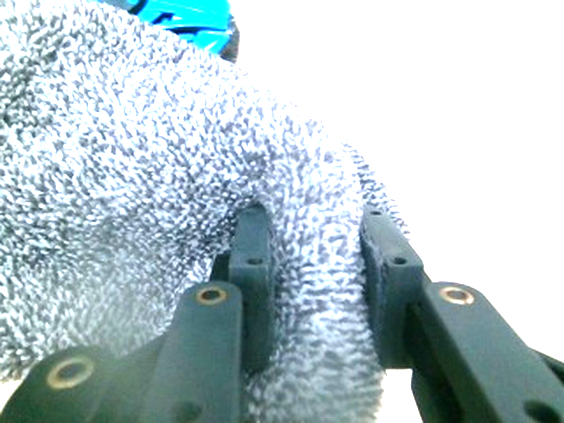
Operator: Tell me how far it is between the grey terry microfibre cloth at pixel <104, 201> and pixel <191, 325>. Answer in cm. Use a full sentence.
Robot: Taking depth into account, the grey terry microfibre cloth at pixel <104, 201> and pixel <191, 325> are 4 centimetres apart.
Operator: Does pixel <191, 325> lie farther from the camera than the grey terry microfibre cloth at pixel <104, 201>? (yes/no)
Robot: no
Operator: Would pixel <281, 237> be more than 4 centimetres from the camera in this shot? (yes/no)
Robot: yes
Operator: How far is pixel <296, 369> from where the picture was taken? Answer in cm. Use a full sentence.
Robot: In camera coordinates, pixel <296, 369> has a depth of 7 centimetres.
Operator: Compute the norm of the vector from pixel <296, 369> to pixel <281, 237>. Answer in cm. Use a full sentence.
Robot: The direct distance between pixel <296, 369> and pixel <281, 237> works out to 3 centimetres.
